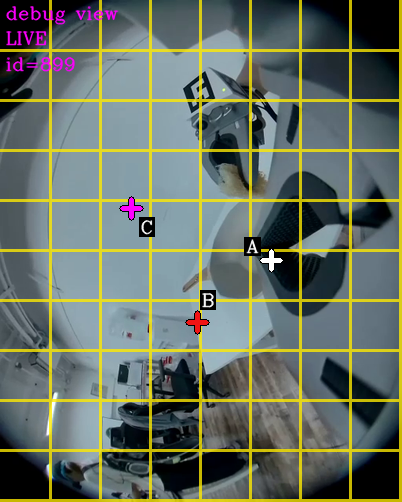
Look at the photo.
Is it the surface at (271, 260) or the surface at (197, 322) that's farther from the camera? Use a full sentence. Of the surface at (271, 260) and the surface at (197, 322), the one sitting further away is the surface at (197, 322).
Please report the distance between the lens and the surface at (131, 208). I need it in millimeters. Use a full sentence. The estimated depth of the surface at (131, 208) from the camera is 813 mm.
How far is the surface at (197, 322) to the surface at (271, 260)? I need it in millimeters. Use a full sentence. Between the surface at (197, 322) and the surface at (271, 260), the distance is 594 mm.
